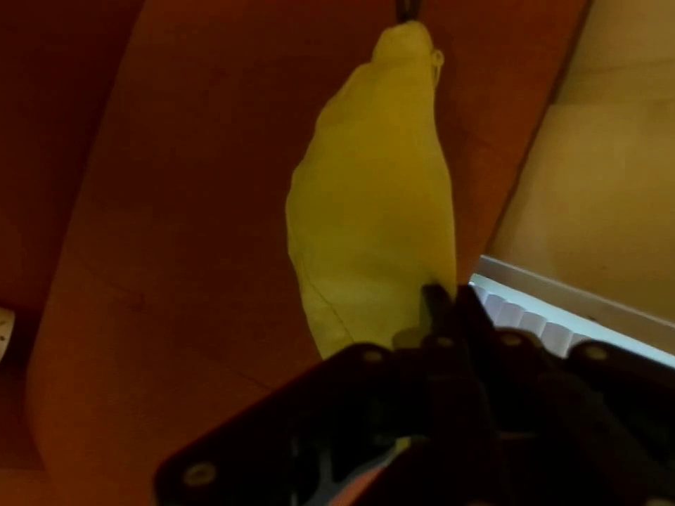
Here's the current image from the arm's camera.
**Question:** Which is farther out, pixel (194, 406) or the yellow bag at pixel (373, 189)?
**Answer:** pixel (194, 406)

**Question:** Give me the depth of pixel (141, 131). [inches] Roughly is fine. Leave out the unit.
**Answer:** 18

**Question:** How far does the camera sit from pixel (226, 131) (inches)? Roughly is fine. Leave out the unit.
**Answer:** 15

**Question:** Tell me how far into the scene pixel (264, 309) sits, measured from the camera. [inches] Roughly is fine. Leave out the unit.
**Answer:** 13

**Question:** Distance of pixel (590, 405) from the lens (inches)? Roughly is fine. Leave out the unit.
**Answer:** 4

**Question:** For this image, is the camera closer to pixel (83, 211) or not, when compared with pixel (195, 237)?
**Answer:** No

